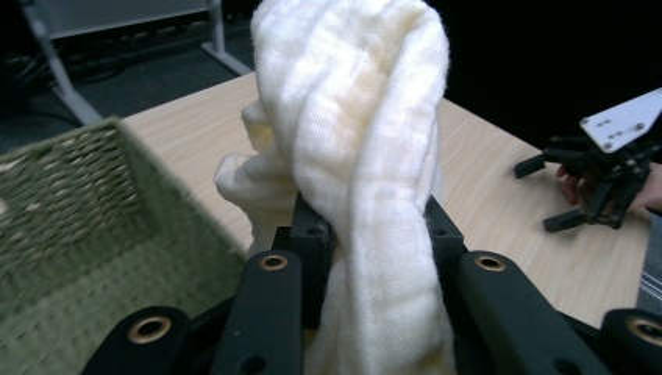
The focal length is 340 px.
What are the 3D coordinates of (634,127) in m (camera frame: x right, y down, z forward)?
(0.316, -0.062, 0.347)

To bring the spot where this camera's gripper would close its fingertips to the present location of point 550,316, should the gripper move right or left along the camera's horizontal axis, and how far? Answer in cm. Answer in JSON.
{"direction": "right", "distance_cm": 2.6}

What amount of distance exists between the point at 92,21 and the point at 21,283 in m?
1.574

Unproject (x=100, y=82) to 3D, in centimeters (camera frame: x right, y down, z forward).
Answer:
(-105.8, -48.5, 155.0)

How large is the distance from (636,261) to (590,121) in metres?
0.186

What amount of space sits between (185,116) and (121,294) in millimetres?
262

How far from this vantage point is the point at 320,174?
0.090 m

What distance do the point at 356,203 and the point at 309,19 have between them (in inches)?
2.61

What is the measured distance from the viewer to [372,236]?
75 mm

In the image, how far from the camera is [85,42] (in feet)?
5.289

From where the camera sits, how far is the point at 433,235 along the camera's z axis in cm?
8.3

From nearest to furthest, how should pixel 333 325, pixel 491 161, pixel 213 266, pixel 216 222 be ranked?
pixel 333 325, pixel 216 222, pixel 213 266, pixel 491 161

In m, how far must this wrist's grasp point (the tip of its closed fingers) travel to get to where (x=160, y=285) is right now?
0.260

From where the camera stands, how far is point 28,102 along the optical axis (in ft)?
4.640

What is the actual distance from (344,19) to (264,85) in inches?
1.28

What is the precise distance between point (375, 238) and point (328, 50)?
0.060 meters

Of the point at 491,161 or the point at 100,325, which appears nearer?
the point at 100,325

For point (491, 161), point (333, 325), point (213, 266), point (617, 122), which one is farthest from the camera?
point (491, 161)

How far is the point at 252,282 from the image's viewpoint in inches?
2.60

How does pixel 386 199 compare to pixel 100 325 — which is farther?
pixel 100 325

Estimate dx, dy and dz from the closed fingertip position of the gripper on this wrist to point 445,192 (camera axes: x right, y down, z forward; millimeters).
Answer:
(141, 1, 328)

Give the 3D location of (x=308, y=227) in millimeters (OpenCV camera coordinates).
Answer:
(-5, 10, 85)

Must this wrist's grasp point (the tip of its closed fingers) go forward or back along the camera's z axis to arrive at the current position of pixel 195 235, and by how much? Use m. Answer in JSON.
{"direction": "forward", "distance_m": 0.139}

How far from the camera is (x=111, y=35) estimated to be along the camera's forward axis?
5.564 feet

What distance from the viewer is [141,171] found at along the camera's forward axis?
27.5 cm

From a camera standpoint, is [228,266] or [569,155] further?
[569,155]

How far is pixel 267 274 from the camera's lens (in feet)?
0.224
